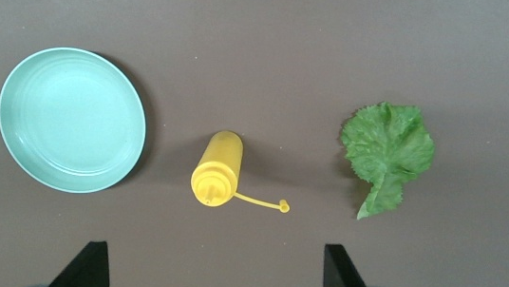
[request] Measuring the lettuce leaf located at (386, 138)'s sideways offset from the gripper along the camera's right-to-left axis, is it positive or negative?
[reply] negative
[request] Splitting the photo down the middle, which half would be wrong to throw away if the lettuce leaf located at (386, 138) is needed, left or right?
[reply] right
